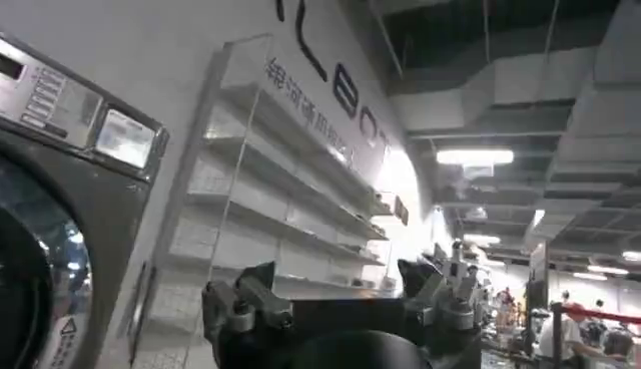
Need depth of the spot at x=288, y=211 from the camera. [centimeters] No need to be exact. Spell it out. two hundred ninety-seven centimetres
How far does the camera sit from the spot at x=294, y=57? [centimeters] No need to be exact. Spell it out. two hundred ninety-two centimetres
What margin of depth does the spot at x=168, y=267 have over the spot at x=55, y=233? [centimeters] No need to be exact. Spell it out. one hundred twenty-one centimetres
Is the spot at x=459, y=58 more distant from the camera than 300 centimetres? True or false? true
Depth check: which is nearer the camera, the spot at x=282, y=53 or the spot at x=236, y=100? the spot at x=236, y=100
